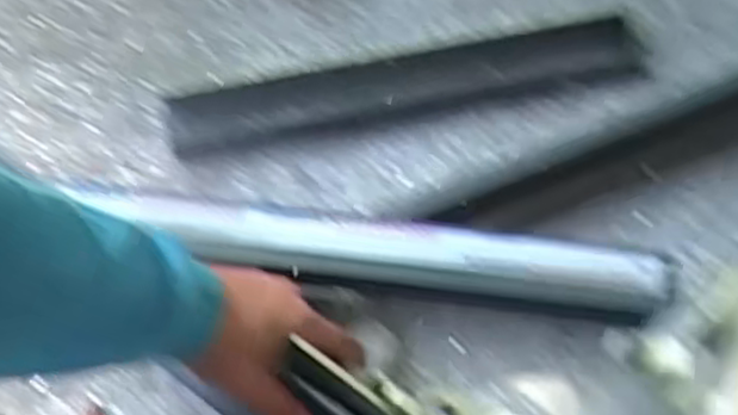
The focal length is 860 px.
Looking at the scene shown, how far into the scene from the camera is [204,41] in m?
0.83

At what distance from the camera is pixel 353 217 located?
673 mm

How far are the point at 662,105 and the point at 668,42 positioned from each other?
3.22 inches

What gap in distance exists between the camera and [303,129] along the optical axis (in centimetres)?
76.9

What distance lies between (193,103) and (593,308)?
1.239 feet

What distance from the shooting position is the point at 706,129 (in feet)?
2.43

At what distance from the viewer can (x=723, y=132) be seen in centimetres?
74.4

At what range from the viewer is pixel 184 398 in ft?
2.18

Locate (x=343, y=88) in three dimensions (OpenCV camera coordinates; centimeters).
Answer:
(-2.2, -10.6, 76.5)

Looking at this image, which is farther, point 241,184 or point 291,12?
point 291,12

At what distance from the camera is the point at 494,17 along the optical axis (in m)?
0.83

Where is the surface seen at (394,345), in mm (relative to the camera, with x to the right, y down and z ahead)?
(19, 107, 672)

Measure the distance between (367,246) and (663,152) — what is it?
281 millimetres

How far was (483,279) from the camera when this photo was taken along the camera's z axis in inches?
25.42

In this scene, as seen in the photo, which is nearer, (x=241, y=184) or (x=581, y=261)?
(x=581, y=261)

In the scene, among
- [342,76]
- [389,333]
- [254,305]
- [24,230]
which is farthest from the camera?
[342,76]

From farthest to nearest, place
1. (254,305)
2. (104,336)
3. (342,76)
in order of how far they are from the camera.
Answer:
(342,76)
(254,305)
(104,336)

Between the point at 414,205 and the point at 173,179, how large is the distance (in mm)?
208

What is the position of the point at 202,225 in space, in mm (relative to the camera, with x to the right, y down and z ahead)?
(-127, 14, 655)

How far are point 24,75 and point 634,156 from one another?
1.826ft

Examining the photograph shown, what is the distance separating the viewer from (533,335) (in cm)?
66.8

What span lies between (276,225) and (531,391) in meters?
0.22

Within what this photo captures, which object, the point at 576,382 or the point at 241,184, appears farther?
the point at 241,184
